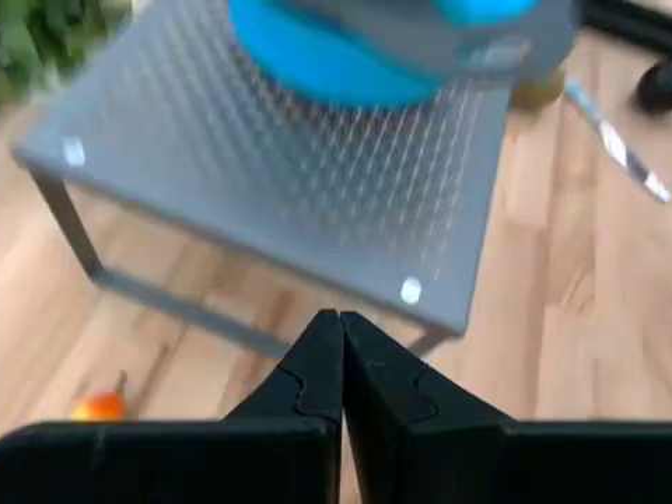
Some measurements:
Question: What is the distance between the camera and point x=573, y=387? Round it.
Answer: Maybe 39 cm.

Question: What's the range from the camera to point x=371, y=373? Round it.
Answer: I'd say 7 cm.

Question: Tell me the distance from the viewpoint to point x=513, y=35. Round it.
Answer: About 18 cm.

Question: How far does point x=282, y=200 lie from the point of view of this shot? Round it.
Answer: I'd estimate 22 cm.

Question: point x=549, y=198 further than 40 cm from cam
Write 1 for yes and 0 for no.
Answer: 1

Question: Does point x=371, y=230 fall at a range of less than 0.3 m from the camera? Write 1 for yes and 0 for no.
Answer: 1

